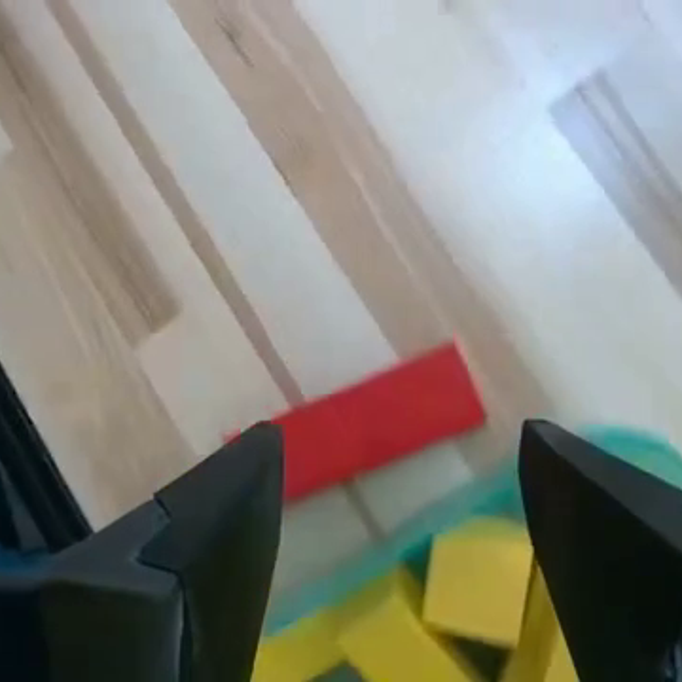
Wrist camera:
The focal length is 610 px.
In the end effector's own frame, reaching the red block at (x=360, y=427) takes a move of 0.2 inches to the left, 1.8 inches down and 3.6 inches forward.
